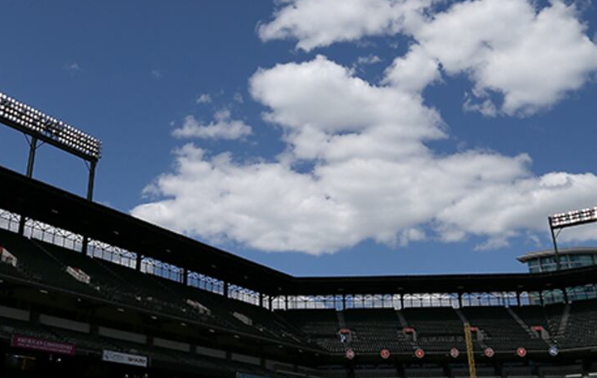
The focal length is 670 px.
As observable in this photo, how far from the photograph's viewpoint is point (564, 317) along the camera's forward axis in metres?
77.7

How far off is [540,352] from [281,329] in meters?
26.1

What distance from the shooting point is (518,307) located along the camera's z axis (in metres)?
81.4

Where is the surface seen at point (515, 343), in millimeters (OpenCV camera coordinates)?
(22035, 16143, 73176)

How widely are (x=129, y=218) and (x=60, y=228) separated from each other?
6.35m

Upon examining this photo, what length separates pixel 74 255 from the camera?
176ft

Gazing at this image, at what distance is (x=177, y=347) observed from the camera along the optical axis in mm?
56740

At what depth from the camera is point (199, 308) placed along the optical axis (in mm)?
59045

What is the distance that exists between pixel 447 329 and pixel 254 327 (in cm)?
2345

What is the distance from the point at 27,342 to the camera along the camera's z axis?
3903 cm

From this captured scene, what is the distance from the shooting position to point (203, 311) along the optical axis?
193 ft

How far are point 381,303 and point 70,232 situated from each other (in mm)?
39790

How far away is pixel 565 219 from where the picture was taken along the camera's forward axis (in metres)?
83.1

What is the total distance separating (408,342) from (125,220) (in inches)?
1390

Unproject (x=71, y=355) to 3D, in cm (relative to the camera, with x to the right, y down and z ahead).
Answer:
(-1495, 1098, 4251)

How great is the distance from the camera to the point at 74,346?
42810 mm

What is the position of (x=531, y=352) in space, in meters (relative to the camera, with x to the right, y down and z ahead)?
(23.12, 16.70, 71.74)

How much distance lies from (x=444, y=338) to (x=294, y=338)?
55.0 feet
